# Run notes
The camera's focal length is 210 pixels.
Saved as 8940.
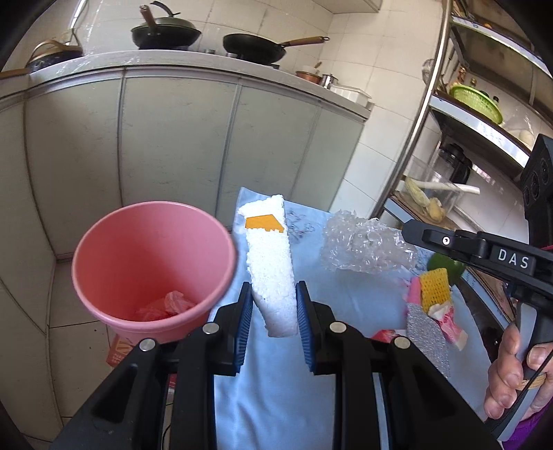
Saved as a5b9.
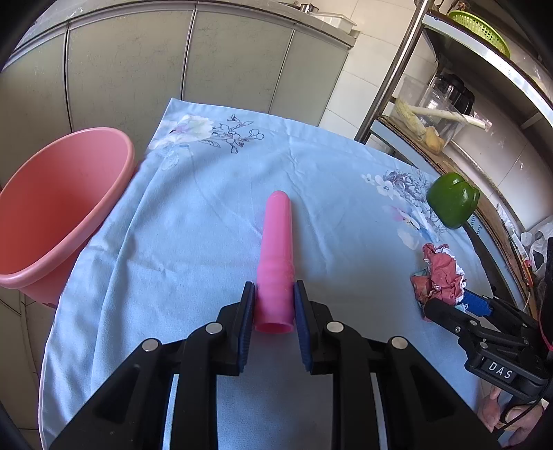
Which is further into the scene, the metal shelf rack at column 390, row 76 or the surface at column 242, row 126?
The metal shelf rack at column 390, row 76.
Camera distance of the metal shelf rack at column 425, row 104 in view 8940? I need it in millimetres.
Approx. 443 millimeters.
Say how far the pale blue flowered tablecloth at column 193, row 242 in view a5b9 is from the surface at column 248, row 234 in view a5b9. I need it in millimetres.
Approx. 42 millimeters.
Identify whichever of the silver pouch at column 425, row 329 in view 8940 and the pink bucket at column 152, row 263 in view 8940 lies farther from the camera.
The pink bucket.
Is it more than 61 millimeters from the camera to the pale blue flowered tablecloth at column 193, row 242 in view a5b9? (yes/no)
Yes.
